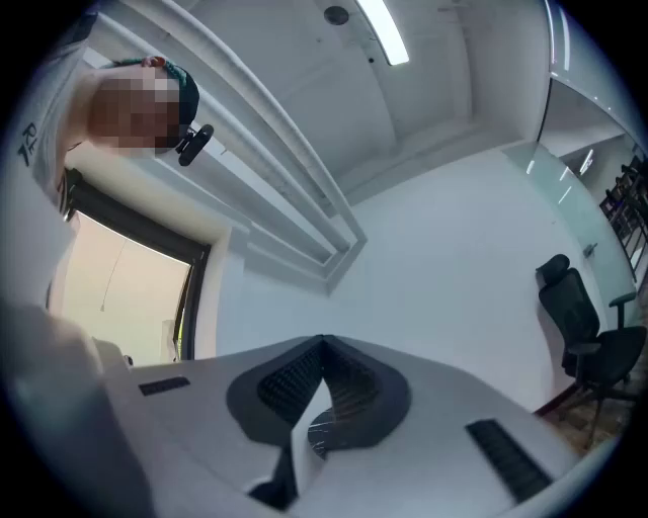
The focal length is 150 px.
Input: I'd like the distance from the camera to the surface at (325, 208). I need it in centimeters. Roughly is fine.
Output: Roughly 203 cm
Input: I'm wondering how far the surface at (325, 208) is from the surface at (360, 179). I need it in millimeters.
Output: Roughly 677 mm
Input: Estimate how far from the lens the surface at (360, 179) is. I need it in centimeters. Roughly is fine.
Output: Roughly 201 cm
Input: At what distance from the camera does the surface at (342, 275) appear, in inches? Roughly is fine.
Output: Roughly 58 in
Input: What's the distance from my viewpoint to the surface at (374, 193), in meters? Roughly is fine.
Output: Roughly 1.79 m
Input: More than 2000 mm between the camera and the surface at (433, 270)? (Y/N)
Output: N
